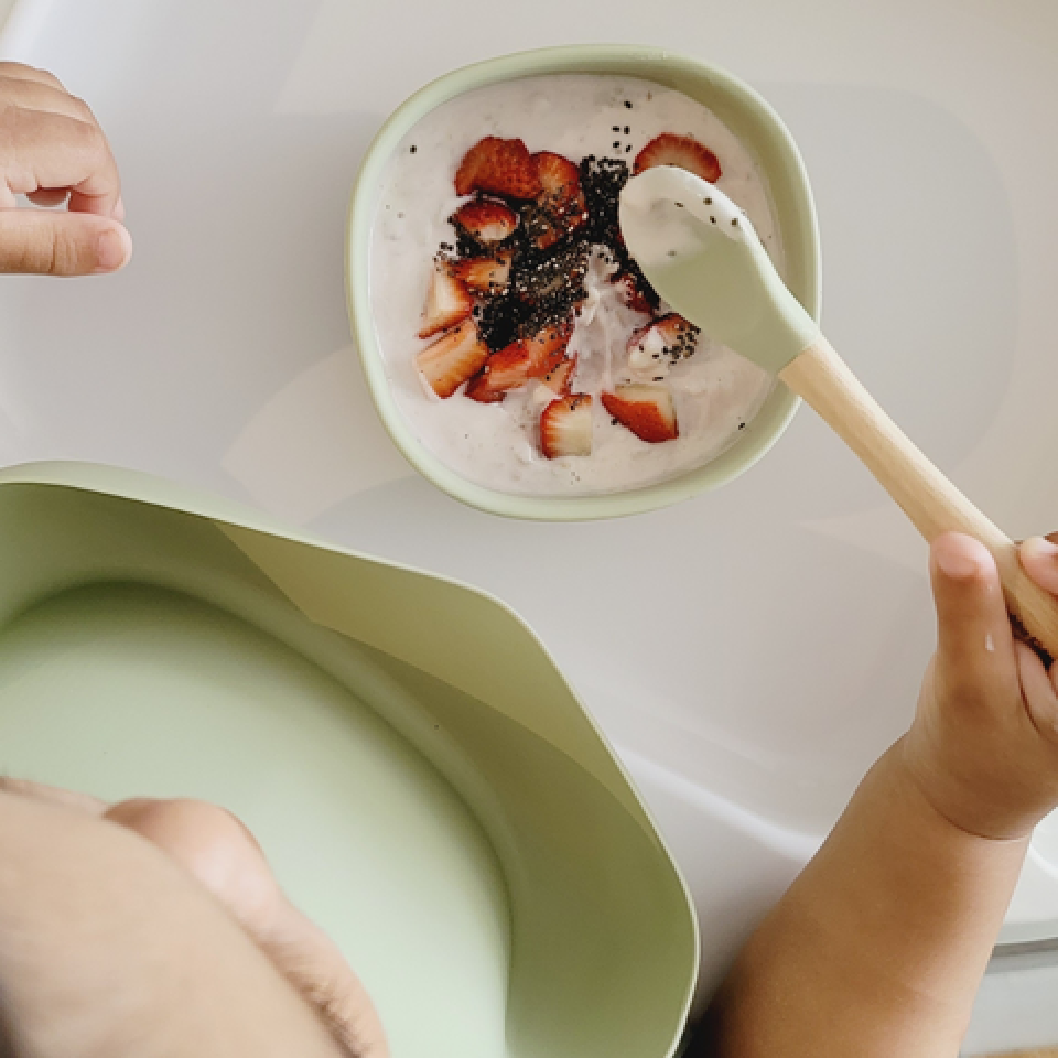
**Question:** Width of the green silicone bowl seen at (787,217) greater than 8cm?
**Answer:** Yes

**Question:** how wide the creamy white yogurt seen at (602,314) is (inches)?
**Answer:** I'd estimate 4.0in.

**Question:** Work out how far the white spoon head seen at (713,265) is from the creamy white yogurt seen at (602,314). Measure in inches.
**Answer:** Somewhere around 2.5in.

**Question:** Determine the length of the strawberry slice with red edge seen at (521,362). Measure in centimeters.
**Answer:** I'd put the strawberry slice with red edge seen at (521,362) at 3.0cm.

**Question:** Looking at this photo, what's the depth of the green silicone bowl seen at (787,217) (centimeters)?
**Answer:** The depth is 35.6cm.

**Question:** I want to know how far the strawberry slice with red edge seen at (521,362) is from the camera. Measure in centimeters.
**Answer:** The depth is 36.4cm.

